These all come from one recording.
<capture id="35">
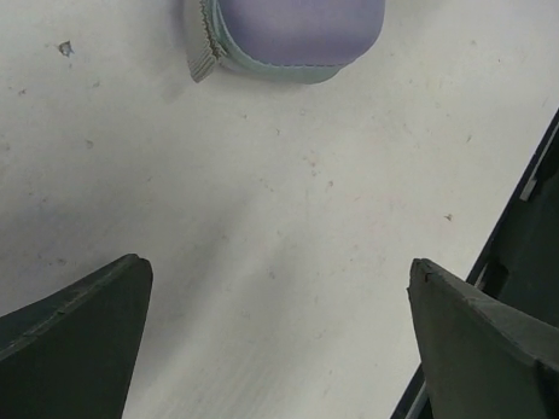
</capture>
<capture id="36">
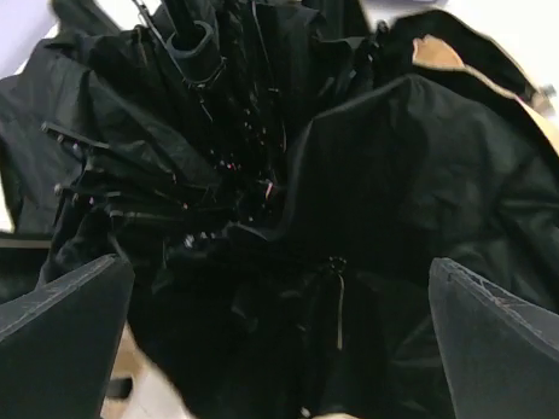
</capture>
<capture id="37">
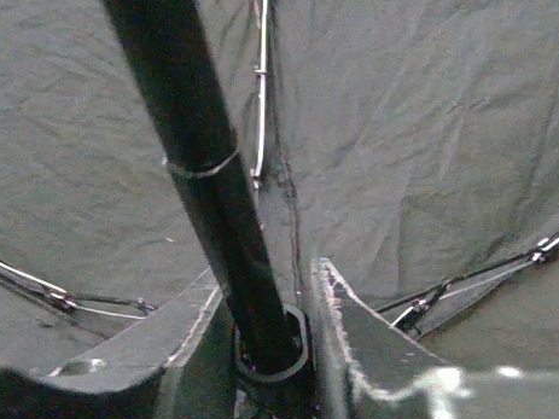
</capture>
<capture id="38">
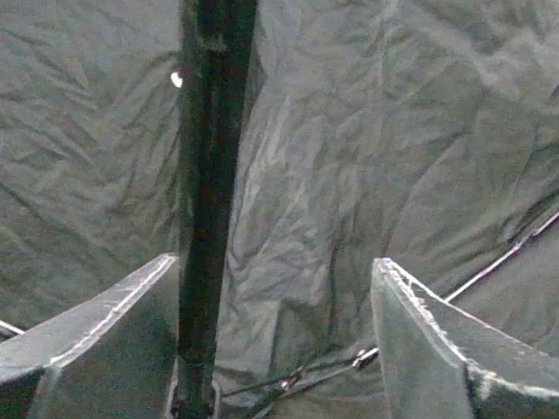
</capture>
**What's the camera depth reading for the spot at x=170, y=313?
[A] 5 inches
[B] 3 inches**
[A]

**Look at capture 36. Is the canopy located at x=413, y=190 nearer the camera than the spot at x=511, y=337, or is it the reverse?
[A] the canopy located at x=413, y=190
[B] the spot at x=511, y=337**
[B]

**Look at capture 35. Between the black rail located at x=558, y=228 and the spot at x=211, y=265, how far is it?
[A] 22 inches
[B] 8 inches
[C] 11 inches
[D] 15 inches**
[C]

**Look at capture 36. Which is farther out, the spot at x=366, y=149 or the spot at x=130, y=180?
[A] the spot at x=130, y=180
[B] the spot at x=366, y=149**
[A]

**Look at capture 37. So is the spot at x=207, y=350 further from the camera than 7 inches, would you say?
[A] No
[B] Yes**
[A]

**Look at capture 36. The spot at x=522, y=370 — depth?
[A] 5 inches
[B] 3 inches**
[B]

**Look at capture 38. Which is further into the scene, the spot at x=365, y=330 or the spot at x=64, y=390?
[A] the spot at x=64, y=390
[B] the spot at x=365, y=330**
[B]

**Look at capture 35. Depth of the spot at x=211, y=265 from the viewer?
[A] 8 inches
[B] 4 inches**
[A]

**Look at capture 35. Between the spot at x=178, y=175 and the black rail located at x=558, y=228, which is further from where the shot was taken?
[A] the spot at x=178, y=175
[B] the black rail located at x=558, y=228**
[B]

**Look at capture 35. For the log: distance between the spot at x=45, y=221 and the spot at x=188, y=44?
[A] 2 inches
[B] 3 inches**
[B]

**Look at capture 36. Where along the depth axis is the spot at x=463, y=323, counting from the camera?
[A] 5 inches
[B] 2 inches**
[A]

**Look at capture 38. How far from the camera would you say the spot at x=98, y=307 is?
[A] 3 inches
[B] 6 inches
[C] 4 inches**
[C]

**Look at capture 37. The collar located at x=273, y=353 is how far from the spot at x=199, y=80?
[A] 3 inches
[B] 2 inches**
[A]

